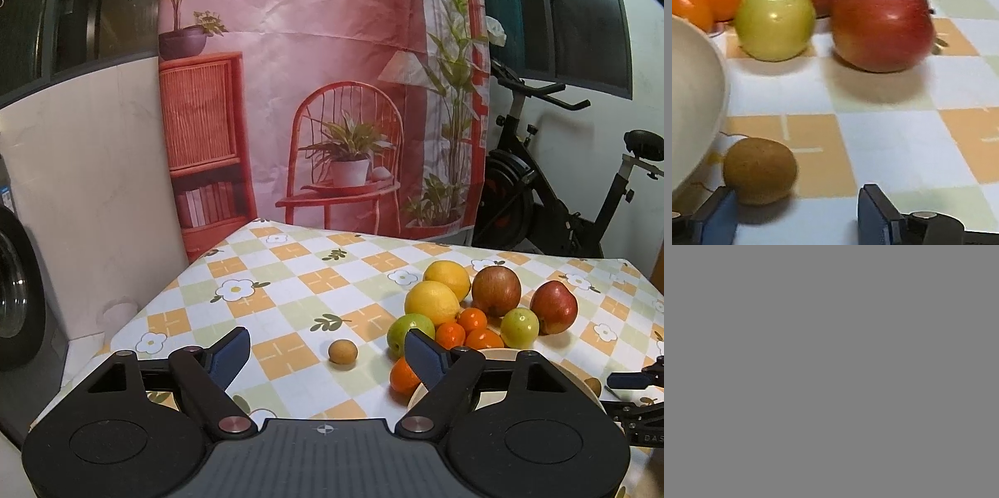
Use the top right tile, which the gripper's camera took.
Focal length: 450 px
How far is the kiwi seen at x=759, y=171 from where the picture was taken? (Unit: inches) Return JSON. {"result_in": 6.4}
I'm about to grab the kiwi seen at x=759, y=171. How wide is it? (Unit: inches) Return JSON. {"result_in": 1.1}
